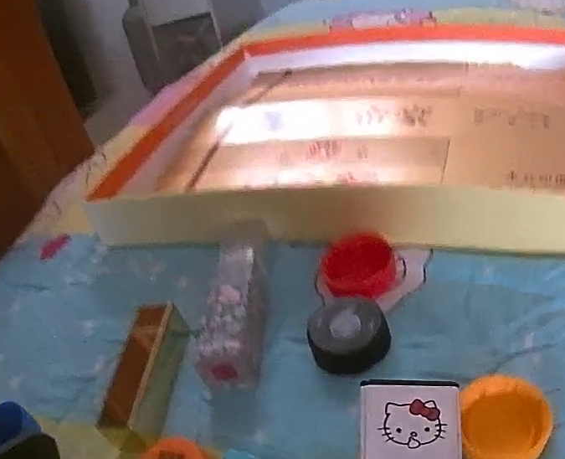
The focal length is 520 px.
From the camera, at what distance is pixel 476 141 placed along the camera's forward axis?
0.27 meters

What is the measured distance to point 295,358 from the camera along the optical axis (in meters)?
0.19

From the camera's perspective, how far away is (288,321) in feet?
0.68

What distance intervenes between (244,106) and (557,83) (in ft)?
0.73

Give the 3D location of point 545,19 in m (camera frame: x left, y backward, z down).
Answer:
(-0.251, -0.463, -0.236)

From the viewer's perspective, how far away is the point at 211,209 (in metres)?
0.25

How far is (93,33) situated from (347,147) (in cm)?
290.4

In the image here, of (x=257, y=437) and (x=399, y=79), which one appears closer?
(x=257, y=437)

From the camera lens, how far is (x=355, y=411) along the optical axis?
0.17 meters

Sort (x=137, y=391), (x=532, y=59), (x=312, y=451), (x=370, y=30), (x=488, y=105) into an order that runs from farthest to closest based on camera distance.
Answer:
(x=370, y=30), (x=532, y=59), (x=488, y=105), (x=137, y=391), (x=312, y=451)

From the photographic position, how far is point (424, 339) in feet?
0.59

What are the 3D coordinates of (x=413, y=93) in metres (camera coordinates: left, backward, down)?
(-0.083, -0.340, -0.096)

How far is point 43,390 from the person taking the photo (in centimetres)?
22.1

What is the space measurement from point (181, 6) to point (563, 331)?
2074mm

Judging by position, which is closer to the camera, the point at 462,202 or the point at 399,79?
the point at 462,202

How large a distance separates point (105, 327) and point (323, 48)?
0.28 m

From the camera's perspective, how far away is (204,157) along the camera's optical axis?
1.109ft

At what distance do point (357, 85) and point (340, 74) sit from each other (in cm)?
3.1

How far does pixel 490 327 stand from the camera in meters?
0.18

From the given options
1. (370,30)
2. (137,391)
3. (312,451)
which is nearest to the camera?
(312,451)

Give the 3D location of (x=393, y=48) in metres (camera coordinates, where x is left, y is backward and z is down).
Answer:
(-0.080, -0.393, -0.148)

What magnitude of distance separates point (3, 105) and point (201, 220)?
21.7 cm

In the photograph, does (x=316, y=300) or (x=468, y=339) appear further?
(x=316, y=300)
